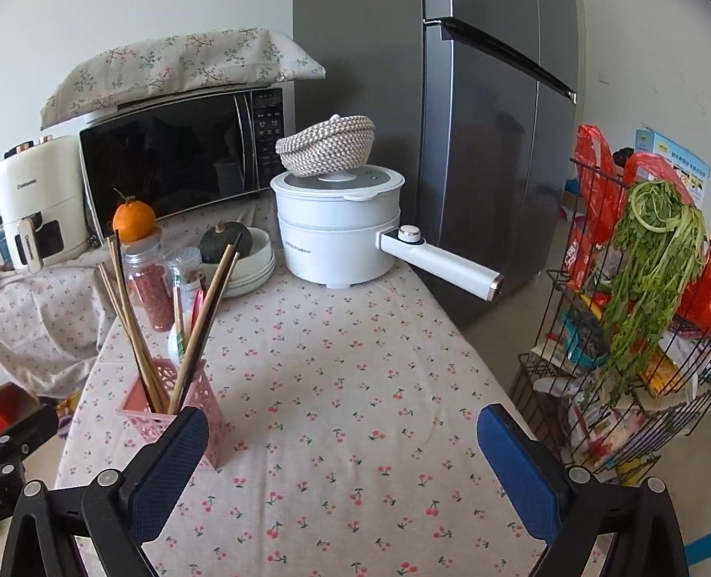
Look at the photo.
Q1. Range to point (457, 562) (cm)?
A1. 19.3 cm

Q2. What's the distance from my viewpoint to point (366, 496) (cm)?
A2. 26.1 cm

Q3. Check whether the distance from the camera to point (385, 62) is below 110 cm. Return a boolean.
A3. true

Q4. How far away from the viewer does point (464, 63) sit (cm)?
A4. 47.8 cm

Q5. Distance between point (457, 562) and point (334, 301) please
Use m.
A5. 0.425 m

